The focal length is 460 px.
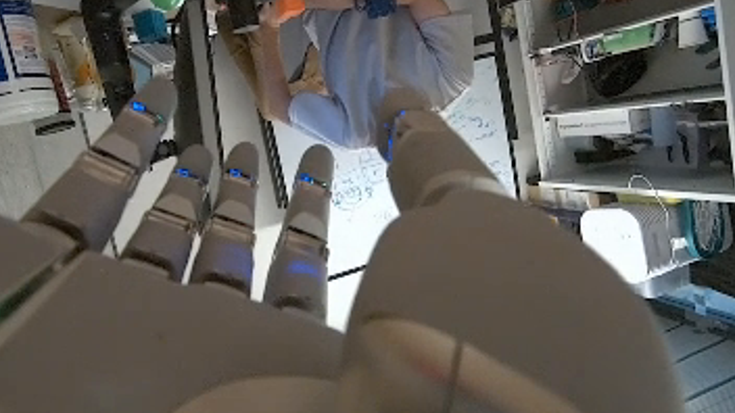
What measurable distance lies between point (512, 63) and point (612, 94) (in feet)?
1.546

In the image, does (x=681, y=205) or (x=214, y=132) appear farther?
(x=681, y=205)

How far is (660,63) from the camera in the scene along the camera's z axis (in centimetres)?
220.8

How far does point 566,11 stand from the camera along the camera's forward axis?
2.312m

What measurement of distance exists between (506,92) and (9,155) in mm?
2057

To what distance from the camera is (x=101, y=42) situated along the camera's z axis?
1.948 feet

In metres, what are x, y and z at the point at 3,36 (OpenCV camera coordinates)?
(-0.536, -0.231, 0.604)

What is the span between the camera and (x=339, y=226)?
2.127m

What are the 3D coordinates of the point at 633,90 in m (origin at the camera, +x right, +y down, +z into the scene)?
(1.228, -0.512, 2.335)

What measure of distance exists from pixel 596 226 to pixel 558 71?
78.2cm

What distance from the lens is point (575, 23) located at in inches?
91.15

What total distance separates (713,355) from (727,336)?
17.8 cm

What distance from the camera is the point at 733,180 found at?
73.25 inches

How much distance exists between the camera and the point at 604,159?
2.442m

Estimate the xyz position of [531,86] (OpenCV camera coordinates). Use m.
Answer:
(0.820, -0.577, 2.477)

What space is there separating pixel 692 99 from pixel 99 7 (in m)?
2.061

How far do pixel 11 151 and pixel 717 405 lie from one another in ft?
8.538

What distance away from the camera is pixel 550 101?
2.505 m

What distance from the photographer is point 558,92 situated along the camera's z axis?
98.58 inches

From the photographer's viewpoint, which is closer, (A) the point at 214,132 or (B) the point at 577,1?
(A) the point at 214,132
